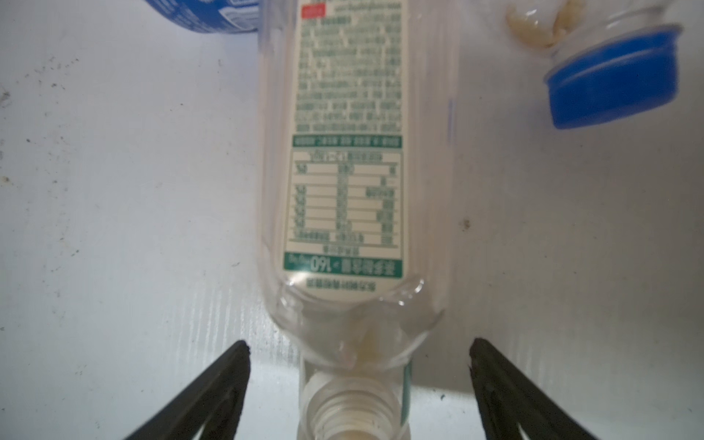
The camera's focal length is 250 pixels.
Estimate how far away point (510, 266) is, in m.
0.114
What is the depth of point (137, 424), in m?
0.131
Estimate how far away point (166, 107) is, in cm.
13.2
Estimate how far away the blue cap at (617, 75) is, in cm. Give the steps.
True size ≈ 2.5 cm
Edge pixels: (607, 41), (629, 115)
Size in pixels = √((629 − 607)² + (115 − 41)²) = 77 px
Distance = focal length × true size / size in pixels = 250 × 2.5 / 77 = 8.1 cm
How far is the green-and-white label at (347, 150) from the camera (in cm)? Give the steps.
True size ≈ 3.2 cm
Edge pixels: (289, 150), (406, 150)
Size in pixels = 406 − 289 = 117 px
Distance = focal length × true size / size in pixels = 250 × 3.2 / 117 = 6.8 cm
